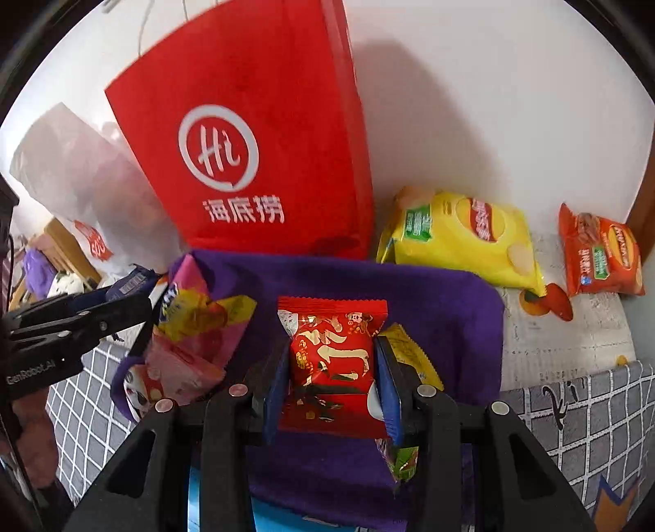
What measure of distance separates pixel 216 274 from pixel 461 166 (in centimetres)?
31.8

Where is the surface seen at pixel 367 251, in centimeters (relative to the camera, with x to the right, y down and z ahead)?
(3.4, -2.6, 24.3)

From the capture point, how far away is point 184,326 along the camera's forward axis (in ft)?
0.602

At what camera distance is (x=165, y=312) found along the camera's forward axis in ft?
0.592

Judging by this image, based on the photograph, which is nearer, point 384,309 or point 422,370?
point 384,309

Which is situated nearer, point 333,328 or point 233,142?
point 333,328

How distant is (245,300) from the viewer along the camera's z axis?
23.1 centimetres

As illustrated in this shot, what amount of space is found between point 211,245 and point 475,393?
0.303 m

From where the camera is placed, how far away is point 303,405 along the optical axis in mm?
91

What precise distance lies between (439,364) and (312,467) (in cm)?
12.8

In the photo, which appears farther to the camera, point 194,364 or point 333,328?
point 194,364

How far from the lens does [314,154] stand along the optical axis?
0.159 metres

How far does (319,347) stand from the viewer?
99 mm

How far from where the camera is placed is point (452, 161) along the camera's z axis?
0.810 feet

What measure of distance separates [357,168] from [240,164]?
9.4 centimetres

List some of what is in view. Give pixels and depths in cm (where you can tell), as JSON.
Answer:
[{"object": "orange chip bag", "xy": [599, 258]}, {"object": "yellow chip bag", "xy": [462, 241], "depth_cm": 21.8}]

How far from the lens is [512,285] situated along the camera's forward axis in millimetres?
205

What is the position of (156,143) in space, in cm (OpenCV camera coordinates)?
(-16.5, -12.7, 16.8)
